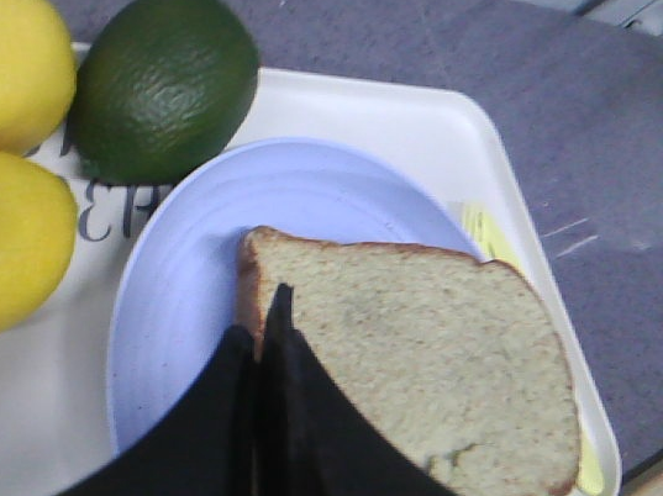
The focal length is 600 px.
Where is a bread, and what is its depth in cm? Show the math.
Pixel: (436, 341)
Opposite edges: (291, 236), (578, 452)
Apparent size = √((578 − 291)² + (452 − 236)²) = 359 px
True size ≈ 14.5 cm
Distance = focal length × true size ÷ apparent size = 600 × 14.5 ÷ 359 = 24.2 cm
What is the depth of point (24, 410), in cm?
21.2
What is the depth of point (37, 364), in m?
0.219
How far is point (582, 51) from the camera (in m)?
0.586
